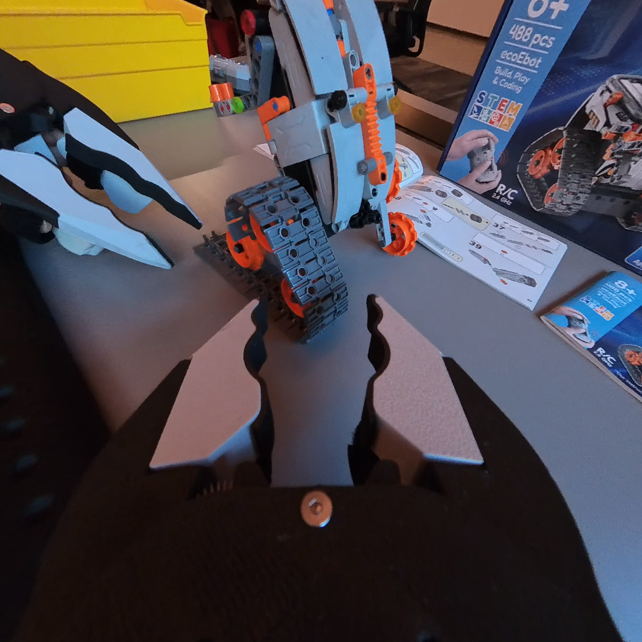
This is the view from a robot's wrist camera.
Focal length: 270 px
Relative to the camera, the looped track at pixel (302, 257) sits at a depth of 6.0 inches.
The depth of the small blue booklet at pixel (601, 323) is 8.7 inches.
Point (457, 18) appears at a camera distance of 170.3 inches.
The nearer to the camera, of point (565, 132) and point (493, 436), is point (493, 436).
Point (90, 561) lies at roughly 1.9 inches from the camera.
